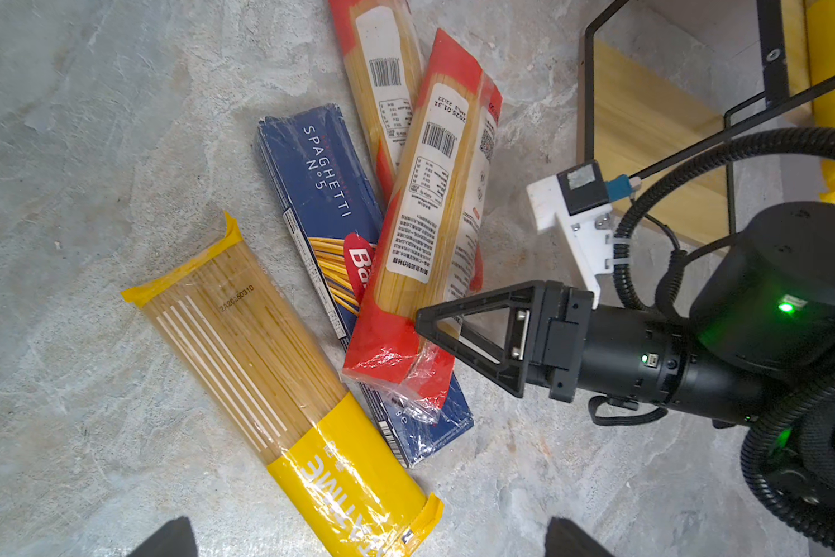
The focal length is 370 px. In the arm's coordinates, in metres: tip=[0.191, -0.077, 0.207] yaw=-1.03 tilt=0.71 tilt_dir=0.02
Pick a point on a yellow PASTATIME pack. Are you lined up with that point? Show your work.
Yellow PASTATIME pack: at (268, 384)
Going straight down, the gripper lands at: (272, 429)
Gap right in the image ~ -0.004 m
Gap up in the image ~ 0.029 m
Image right, in the arm's axes = (cos(yaw), sin(yaw)) = (cos(-1.03), sin(-1.03)) = (0.515, -0.857)
Image up, in the arm's axes = (-sin(yaw), cos(yaw)) = (0.857, 0.515)
Move = gap right * image right + gap up * image up = -0.004 * (0.515, -0.857) + 0.029 * (0.857, 0.515) = (0.023, 0.018) m
Goal = tip + move = (0.191, -0.077) + (0.023, 0.018) = (0.214, -0.059) m
Length of the move = sqrt(0.023**2 + 0.018**2) = 0.029 m
Lined up (within 0.02 m)? 0.029 >= 0.02, so no
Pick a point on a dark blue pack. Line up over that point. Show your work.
Dark blue pack: at (315, 187)
Going straight down, the gripper lands at: (272, 429)
Gap right in the image ~ 0.025 m
Gap up in the image ~ 0.164 m
Image right, in the arm's axes = (cos(yaw), sin(yaw)) = (cos(-1.03), sin(-1.03)) = (0.515, -0.857)
Image up, in the arm's axes = (-sin(yaw), cos(yaw)) = (0.857, 0.515)
Move = gap right * image right + gap up * image up = 0.025 * (0.515, -0.857) + 0.164 * (0.857, 0.515) = (0.153, 0.063) m
Goal = tip + move = (0.191, -0.077) + (0.153, 0.063) = (0.344, -0.014) m
Length of the move = sqrt(0.153**2 + 0.063**2) = 0.165 m
Lined up before moving (within 0.02 m)? 0.165 >= 0.02, so no
